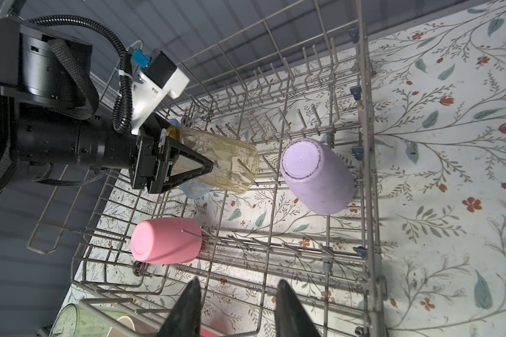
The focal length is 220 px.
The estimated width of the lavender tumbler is 6.5 cm.
